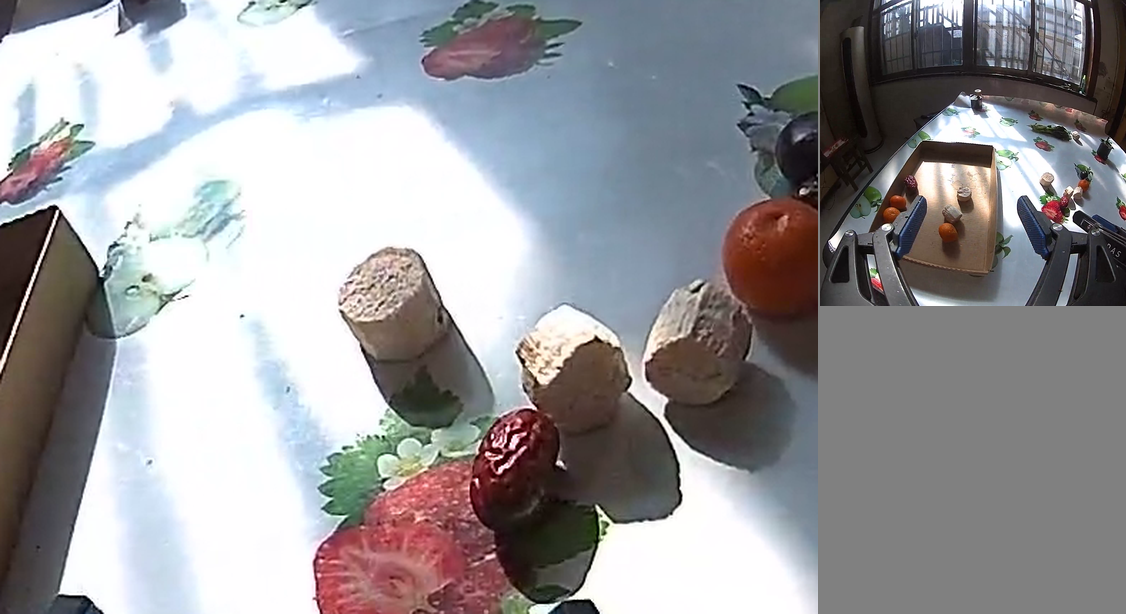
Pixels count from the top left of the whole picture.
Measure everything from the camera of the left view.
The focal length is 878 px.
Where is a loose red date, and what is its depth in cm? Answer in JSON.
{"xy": [512, 467], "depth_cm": 19.9}
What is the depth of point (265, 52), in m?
0.46
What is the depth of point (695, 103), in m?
0.29
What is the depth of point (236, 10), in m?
0.52
